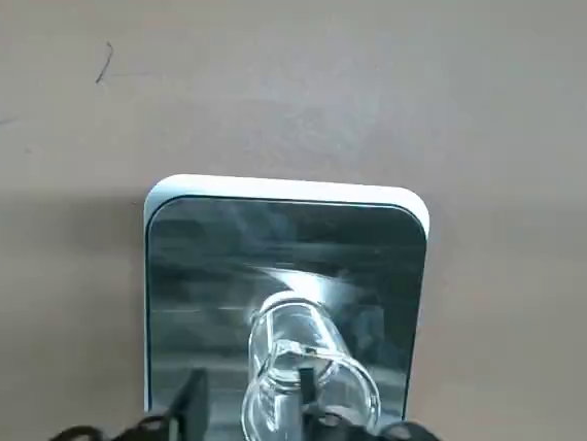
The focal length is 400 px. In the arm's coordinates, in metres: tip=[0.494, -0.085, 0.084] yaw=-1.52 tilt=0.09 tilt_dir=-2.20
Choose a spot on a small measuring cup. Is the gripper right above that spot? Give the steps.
Small measuring cup: at (278, 401)
Where the gripper would land: (255, 380)
Offset right in the picture: about 0.009 m
Offset up in the picture: about -0.004 m
Picture right, in the arm's axes = (cos(yaw), sin(yaw)) = (cos(-1.52), sin(-1.52)) = (0.051, -0.999)
Picture up, in the arm's axes = (-sin(yaw), cos(yaw)) = (0.999, 0.051)
Move = offset right * picture right + offset up * picture up = 0.009 * (0.051, -0.999) + (-0.004) * (0.999, 0.051) = (-0.004, -0.009) m
Target = tip + move = (0.494, -0.085) + (-0.004, -0.009) = (0.490, -0.094) m
Distance to move = sqrt((-0.004)^2 + (-0.009)^2) = 0.010 m
Lined up (within 0.02 m)? 0.010 < 0.02, so yes
